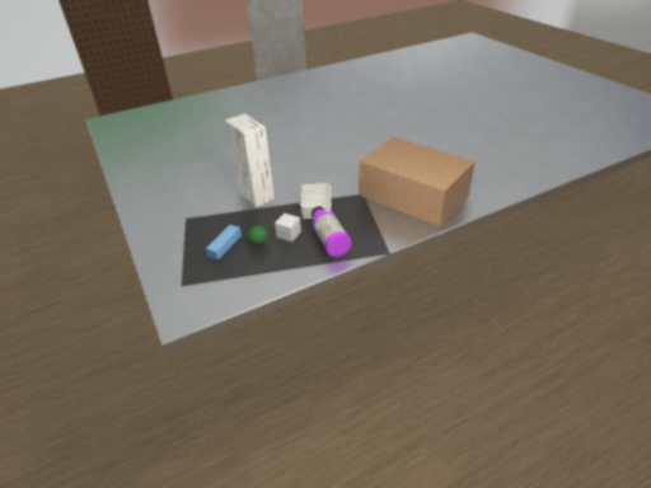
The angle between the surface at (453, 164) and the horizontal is 0 deg.
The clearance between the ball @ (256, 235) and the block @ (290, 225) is 2.0 centimeters.
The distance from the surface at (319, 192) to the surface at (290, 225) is 17.4 centimeters.
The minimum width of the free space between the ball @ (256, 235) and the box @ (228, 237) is 2.8 centimeters.
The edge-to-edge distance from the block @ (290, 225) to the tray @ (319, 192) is 4.4 centimeters.
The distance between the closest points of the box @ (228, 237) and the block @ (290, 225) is 7.6 centimeters.
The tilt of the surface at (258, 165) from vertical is 0 deg.
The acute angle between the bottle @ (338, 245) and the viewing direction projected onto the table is 19 deg.
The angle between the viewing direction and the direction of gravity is 50 deg.
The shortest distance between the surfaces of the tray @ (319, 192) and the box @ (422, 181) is 6.5 centimeters.
